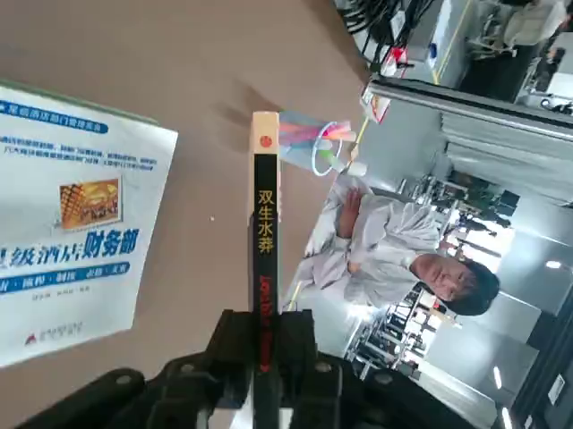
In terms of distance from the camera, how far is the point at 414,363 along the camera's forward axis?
6194mm

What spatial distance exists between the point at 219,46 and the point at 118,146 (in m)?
0.195

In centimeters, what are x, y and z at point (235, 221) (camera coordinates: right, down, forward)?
(-9.2, 0.5, 59.0)

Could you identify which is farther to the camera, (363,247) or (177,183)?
(363,247)

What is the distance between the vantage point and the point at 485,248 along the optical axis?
593.4 cm

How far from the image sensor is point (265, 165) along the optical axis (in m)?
0.138

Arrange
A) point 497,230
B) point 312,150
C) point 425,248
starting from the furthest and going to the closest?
point 497,230
point 425,248
point 312,150

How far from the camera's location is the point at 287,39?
20.63 inches

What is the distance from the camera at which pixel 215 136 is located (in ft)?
1.564

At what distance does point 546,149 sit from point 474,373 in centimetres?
388.0

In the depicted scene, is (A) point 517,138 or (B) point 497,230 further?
(B) point 497,230

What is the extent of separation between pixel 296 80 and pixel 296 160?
139 millimetres

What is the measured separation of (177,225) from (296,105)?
29.8 cm

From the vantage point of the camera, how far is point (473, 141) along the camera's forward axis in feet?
16.804

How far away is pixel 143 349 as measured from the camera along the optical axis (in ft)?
1.706

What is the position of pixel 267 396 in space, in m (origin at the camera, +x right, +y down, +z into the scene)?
(-0.008, 0.066, 0.126)

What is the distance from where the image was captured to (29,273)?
0.296 metres

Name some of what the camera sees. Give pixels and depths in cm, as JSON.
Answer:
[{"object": "book", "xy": [264, 269], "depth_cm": 13.3}]
